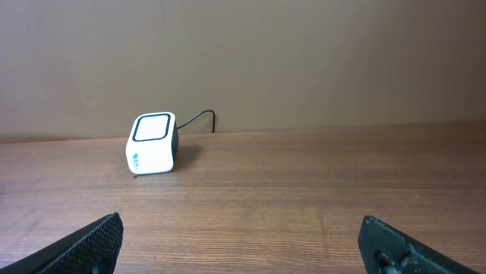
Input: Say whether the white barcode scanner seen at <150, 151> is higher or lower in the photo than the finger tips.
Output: higher
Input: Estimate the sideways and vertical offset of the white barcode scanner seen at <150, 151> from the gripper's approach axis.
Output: left 0.174 metres; down 0.150 metres
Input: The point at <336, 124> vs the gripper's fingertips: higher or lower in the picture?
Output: higher
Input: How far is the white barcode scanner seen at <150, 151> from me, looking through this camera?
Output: 0.469 metres
